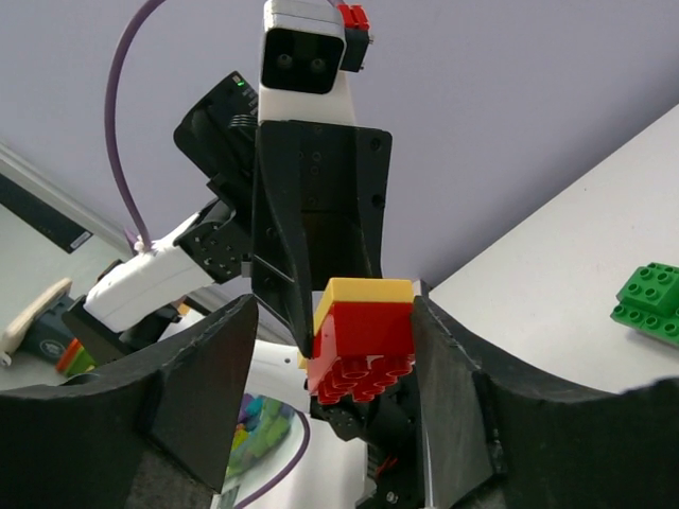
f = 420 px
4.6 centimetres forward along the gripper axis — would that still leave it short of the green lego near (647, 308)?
yes
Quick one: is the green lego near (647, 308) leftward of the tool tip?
no
